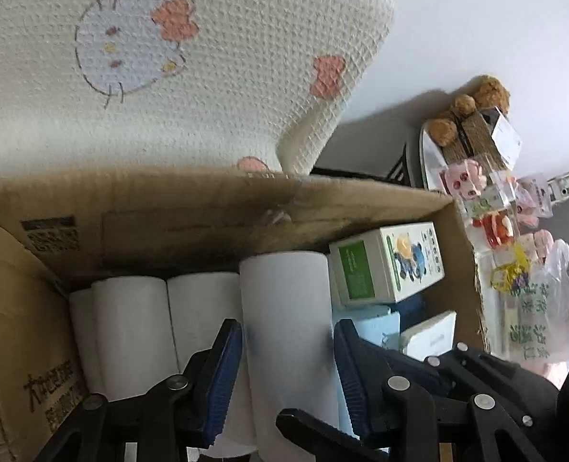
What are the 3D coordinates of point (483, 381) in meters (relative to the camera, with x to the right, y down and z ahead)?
(0.105, 0.078, 0.114)

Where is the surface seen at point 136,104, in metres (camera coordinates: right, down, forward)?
(-0.152, -0.131, 0.255)

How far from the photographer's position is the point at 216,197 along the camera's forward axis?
0.336ft

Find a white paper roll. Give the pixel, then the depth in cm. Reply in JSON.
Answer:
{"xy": [286, 316], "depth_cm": 11.3}

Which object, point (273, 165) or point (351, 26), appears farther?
point (273, 165)

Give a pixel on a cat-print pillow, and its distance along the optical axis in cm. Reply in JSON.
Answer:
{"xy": [131, 53], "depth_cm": 19.6}

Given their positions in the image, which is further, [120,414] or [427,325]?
[427,325]

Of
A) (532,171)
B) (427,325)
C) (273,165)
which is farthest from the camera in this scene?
(532,171)

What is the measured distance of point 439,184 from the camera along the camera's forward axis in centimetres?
49.9

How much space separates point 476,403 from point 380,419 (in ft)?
0.096

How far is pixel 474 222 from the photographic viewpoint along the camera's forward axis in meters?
0.487

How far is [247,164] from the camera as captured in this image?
13.41 inches

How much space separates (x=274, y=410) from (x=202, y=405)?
4.8 cm

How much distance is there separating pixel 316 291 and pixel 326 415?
0.181 ft

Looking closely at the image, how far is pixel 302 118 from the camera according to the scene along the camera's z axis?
1.070 ft

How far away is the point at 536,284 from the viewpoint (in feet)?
1.602

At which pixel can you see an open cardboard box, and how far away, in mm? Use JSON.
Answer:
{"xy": [202, 231], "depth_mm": 124}

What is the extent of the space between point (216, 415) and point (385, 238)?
0.141 meters

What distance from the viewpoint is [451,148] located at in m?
0.562

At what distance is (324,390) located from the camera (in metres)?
0.109
